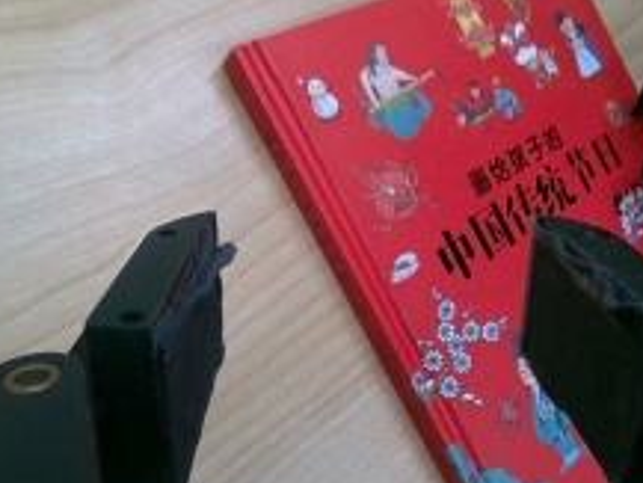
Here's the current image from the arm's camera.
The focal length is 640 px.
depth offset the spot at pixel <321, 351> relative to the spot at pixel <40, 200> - 29 mm
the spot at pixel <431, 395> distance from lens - 199 mm
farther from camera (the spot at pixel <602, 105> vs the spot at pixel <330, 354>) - The spot at pixel <602, 105>
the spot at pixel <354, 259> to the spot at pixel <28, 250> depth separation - 34 mm
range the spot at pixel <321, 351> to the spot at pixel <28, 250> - 88 mm
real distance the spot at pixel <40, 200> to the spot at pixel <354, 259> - 91 mm
